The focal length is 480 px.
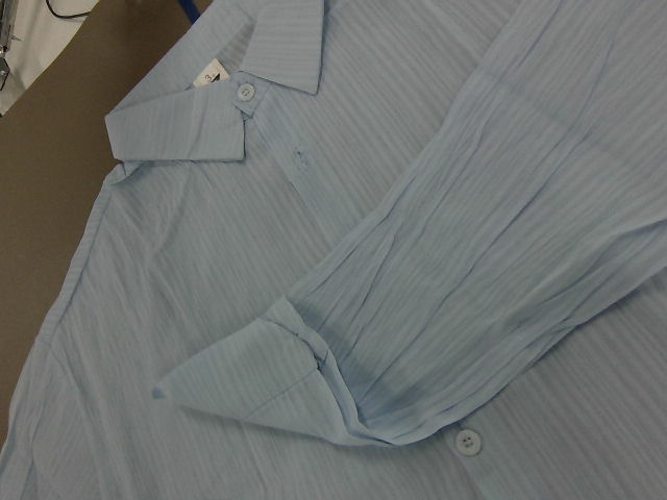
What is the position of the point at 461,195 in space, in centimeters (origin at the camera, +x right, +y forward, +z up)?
(6.8, 26.0, 2.9)

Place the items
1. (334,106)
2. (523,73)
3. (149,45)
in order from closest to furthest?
(523,73) < (334,106) < (149,45)

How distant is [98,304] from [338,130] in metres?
0.226

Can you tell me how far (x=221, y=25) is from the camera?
1.150ft

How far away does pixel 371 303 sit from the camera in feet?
0.895

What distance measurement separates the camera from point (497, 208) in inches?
9.87

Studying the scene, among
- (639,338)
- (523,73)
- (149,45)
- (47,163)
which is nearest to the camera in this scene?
(639,338)

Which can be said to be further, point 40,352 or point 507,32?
point 40,352

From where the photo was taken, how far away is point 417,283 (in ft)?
0.862

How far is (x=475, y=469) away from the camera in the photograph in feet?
0.781

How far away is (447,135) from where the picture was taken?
26.8 centimetres

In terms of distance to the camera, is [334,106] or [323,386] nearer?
[323,386]

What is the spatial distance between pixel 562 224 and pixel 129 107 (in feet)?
1.051

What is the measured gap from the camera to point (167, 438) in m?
0.322

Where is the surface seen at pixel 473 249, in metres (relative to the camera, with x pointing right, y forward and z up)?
(0.073, 0.252, -0.001)

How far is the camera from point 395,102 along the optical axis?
286 mm

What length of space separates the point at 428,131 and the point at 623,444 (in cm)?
18.2

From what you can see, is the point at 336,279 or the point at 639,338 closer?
the point at 639,338

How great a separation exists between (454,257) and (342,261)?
0.066m

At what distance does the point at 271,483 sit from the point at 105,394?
0.487 feet

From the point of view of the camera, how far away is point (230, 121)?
33.6 centimetres

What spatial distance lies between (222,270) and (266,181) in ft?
0.216

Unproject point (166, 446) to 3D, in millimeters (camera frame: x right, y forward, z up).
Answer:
(-113, 321, -132)
